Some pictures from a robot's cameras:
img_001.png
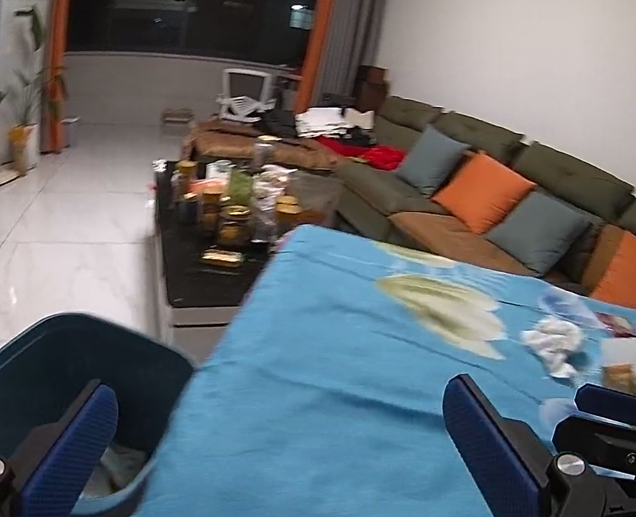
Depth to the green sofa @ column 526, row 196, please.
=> roughly 184.0 centimeters
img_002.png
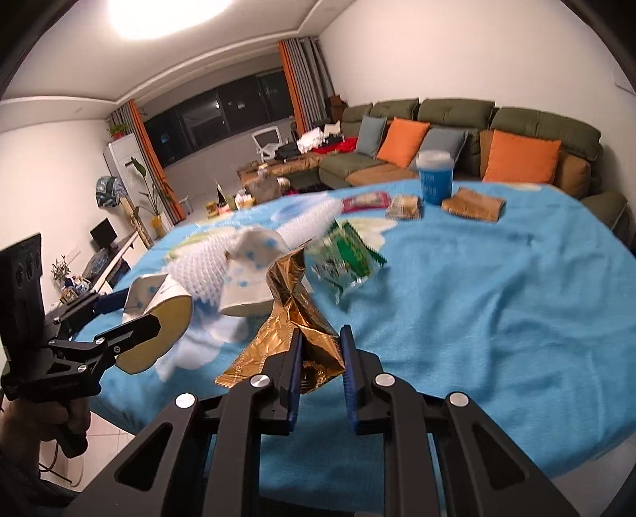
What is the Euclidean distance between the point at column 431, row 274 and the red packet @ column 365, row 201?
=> roughly 20.7 centimeters
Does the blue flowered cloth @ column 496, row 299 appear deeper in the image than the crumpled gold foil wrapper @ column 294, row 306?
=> yep
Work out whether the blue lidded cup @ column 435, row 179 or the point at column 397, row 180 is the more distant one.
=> the point at column 397, row 180
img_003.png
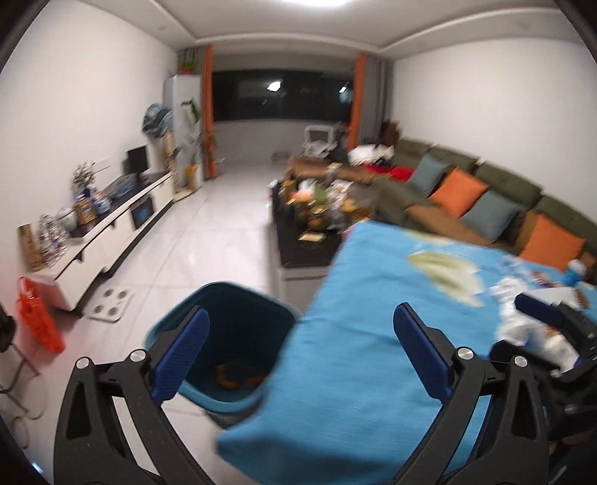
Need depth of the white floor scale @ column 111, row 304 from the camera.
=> roughly 104.8 centimeters
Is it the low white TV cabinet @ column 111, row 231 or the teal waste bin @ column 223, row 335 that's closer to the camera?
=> the teal waste bin
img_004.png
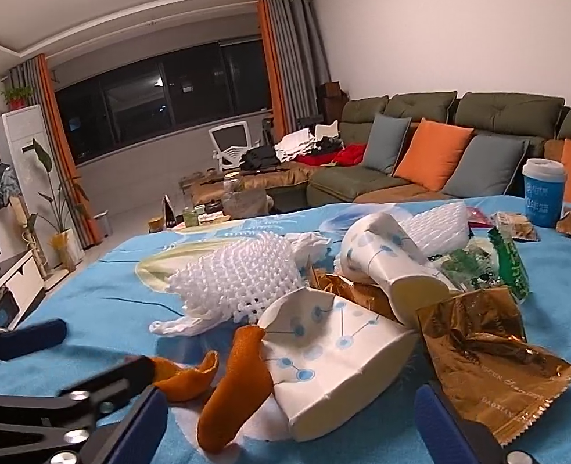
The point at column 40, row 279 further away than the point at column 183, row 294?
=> yep
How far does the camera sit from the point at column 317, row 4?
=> roughly 366.8 centimeters
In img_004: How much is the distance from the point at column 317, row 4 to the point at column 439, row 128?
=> roughly 287.7 centimeters
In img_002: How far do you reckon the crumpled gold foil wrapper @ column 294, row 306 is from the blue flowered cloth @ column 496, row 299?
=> roughly 17.0 centimeters
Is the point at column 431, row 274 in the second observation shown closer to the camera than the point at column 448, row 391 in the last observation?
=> nope
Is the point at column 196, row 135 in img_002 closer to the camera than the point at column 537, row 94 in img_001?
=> nope
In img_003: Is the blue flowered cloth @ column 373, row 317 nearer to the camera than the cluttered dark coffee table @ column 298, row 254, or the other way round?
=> the blue flowered cloth
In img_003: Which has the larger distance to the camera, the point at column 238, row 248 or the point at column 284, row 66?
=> the point at column 284, row 66
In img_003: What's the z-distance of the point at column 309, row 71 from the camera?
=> roughly 377.5 centimeters
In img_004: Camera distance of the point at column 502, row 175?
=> roughly 135.3 centimeters
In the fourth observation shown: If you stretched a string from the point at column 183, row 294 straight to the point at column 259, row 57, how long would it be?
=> roughly 519.6 centimeters
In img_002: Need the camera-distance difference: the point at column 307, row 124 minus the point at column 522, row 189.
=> roughly 305.8 centimeters
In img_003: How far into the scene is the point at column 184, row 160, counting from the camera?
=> roughly 292.4 centimeters
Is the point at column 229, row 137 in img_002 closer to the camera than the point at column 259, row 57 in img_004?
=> yep
